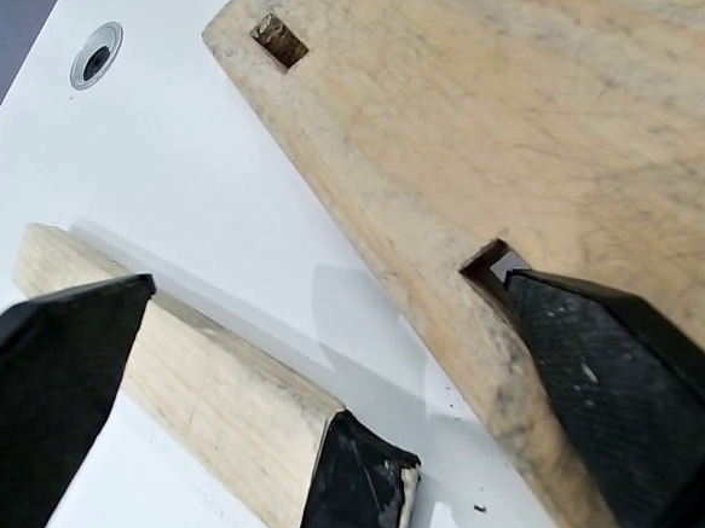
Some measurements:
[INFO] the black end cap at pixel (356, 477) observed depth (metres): 0.10
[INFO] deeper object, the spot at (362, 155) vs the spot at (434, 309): spot at (362, 155)
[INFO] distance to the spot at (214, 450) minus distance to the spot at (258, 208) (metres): -0.05
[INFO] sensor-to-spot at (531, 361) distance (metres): 0.08
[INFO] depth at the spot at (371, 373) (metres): 0.12
